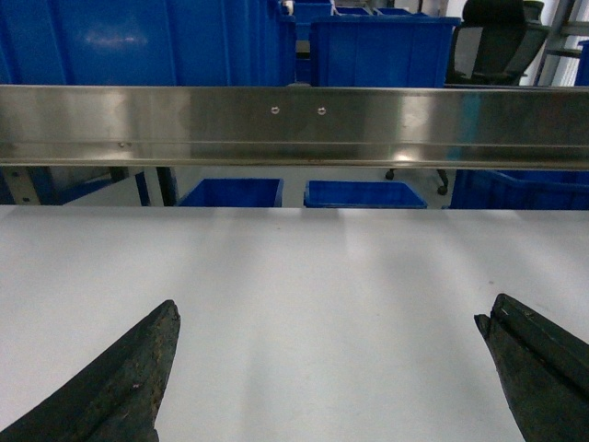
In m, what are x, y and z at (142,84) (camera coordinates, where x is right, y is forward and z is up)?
(-0.195, 0.453, 0.179)

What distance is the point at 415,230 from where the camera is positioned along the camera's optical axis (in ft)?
1.720

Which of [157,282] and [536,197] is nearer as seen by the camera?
[157,282]

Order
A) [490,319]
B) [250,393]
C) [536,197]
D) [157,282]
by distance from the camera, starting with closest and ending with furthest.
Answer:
[490,319]
[250,393]
[157,282]
[536,197]

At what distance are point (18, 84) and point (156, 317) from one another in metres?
0.512

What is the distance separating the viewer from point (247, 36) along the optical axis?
1.428 feet

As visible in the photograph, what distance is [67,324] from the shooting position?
36.5 centimetres

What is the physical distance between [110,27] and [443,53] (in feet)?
2.529

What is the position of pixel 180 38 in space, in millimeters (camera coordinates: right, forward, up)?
(-139, 427, 222)

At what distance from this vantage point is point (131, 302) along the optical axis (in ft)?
1.286

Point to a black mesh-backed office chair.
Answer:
[497, 38]

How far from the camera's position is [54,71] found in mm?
442

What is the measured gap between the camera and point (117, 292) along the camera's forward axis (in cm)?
40.6

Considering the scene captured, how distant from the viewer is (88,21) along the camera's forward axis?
16.47 inches

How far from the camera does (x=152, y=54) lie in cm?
43.5

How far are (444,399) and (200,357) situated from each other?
208 mm

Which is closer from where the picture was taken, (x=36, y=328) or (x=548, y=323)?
(x=548, y=323)

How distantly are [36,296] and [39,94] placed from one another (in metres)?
0.243
